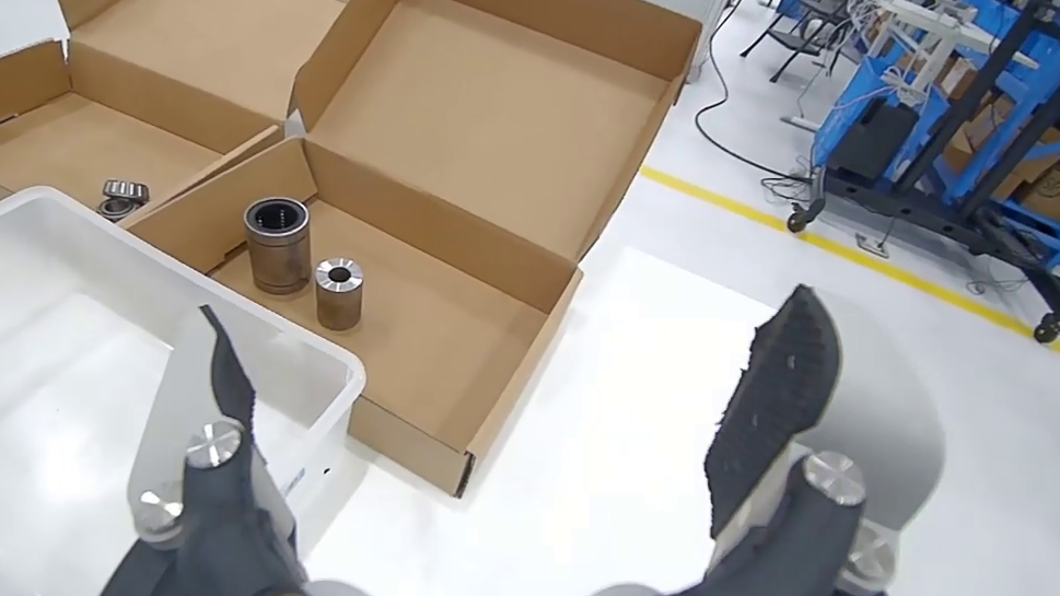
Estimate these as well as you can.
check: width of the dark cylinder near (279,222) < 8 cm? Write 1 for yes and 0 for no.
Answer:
1
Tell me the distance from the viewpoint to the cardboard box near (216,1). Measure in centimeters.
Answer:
62.2
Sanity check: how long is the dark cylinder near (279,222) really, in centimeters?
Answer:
8.2
